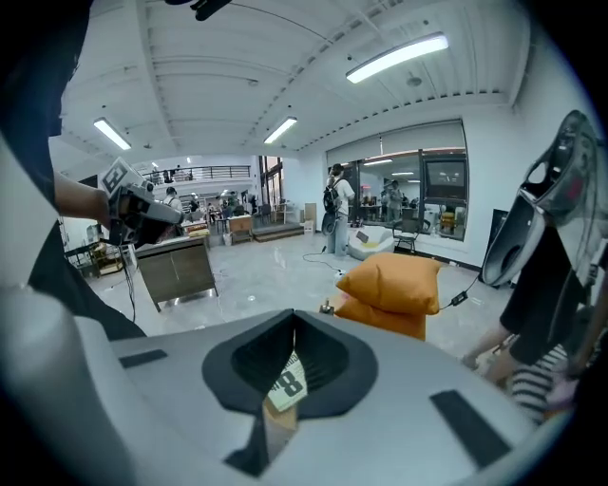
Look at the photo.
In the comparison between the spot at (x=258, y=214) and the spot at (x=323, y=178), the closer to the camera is the spot at (x=323, y=178).
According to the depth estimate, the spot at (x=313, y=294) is 5.2 ft from the camera.
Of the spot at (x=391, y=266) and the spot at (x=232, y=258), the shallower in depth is the spot at (x=391, y=266).
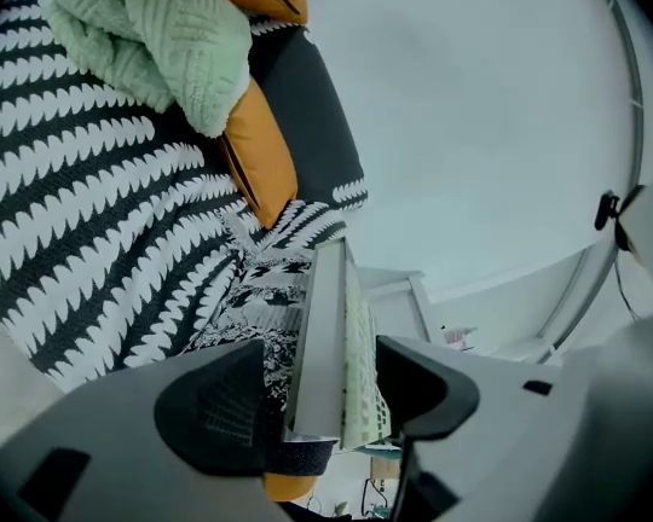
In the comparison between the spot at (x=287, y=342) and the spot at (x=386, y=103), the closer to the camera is the spot at (x=287, y=342).
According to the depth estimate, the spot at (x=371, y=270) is 2.6 ft from the camera.
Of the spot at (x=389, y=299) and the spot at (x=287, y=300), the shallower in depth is the spot at (x=287, y=300).
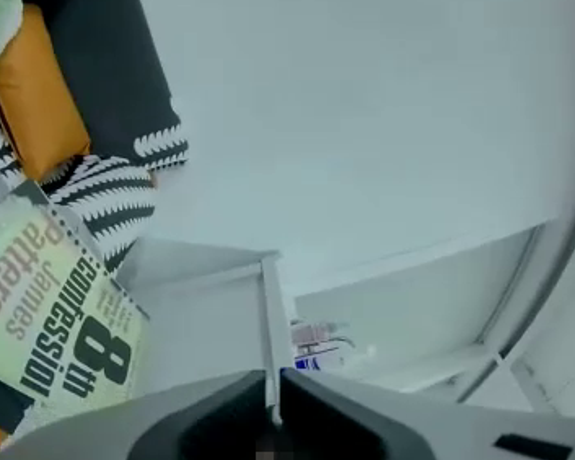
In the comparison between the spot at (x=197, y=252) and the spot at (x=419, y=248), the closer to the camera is the spot at (x=197, y=252).
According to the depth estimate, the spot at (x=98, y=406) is 0.6 ft from the camera.
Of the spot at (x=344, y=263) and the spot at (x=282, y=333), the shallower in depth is the spot at (x=282, y=333).
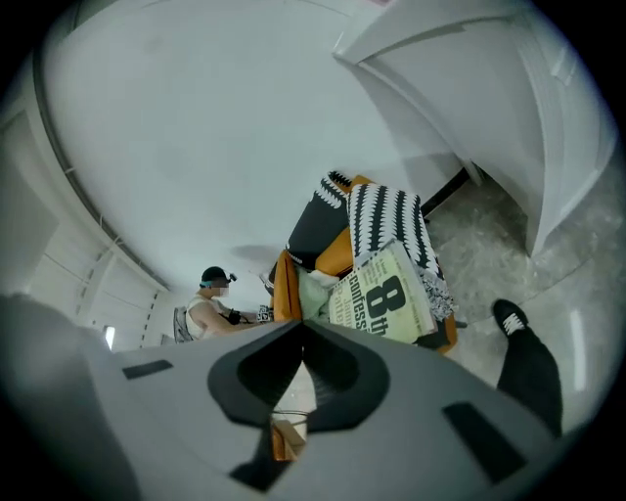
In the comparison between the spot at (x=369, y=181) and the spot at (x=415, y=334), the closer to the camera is the spot at (x=415, y=334).
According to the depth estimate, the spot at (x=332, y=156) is 1.7 ft from the camera.
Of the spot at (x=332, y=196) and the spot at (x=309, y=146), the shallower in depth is the spot at (x=309, y=146).
